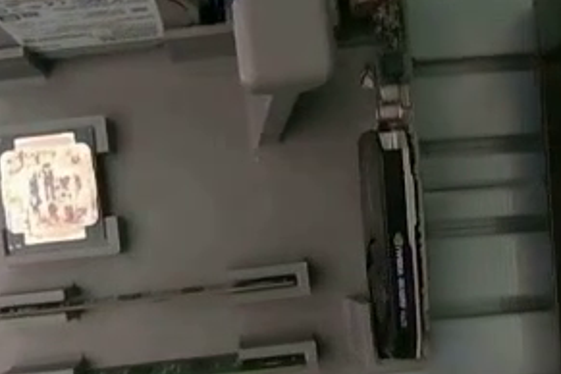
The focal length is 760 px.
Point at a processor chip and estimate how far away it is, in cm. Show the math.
Pixel: (47, 174)
Opposite edges: (43, 135), (55, 242)
Size in pixels = sqrt((55 - 43)^2 + (242 - 135)^2) = 108 px
Real size ≈ 5.0 cm
Depth = focal length * real size / size in pixels = 760 * 5.0 / 108 = 35.2 cm
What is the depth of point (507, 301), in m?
0.37
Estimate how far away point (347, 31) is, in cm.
34.4
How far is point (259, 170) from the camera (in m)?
0.36
